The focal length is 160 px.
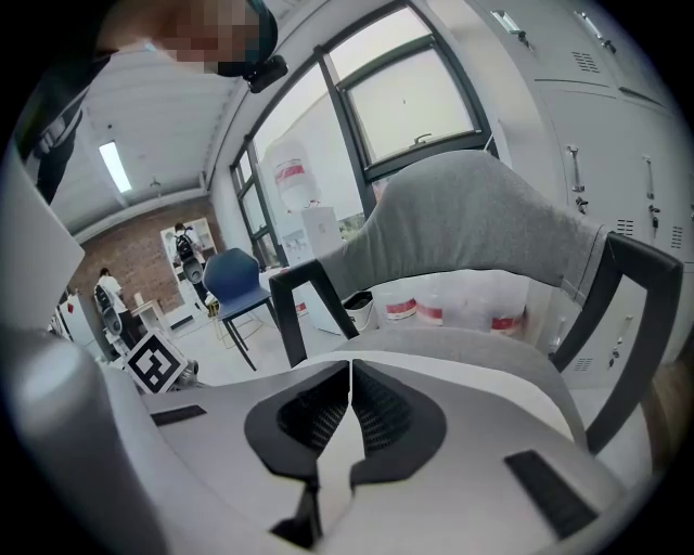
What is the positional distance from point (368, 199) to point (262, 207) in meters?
1.885

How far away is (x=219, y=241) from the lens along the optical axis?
3.152 meters

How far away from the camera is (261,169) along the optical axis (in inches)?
80.57

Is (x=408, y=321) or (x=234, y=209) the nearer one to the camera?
(x=408, y=321)

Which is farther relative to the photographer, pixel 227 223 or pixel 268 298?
pixel 227 223

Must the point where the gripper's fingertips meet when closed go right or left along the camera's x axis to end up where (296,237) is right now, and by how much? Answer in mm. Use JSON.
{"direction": "left", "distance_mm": 331}

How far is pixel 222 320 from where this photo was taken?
34.02 inches

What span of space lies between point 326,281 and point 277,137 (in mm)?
2395

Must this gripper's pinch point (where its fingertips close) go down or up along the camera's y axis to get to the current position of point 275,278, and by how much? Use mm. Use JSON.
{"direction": "up", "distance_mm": 50}

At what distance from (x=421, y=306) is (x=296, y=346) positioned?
668 mm

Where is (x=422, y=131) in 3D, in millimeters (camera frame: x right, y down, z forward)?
(490, -999, 857)

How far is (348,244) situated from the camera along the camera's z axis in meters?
0.372

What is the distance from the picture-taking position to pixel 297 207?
3.299 ft

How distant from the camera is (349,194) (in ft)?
4.660

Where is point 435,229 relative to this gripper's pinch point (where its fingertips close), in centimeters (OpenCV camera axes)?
(19.8, -16.0, 23.5)

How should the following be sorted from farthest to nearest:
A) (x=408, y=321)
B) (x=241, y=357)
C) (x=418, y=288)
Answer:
(x=241, y=357), (x=408, y=321), (x=418, y=288)

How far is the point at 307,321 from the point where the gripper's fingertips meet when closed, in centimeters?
129.4

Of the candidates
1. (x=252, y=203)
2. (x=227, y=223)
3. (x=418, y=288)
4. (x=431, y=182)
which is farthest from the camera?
(x=227, y=223)

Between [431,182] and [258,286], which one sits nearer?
[431,182]

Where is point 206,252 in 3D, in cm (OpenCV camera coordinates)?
(-316.5, -52.6, 286.9)

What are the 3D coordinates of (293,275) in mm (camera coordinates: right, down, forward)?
(-108, 0, 294)

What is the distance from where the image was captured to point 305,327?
4.307 ft

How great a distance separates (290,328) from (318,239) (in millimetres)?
754

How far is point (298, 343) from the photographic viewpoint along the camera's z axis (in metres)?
0.293

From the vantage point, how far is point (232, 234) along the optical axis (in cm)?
277.8

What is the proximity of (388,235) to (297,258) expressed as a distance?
0.791 m

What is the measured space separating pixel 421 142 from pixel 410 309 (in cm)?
112.6
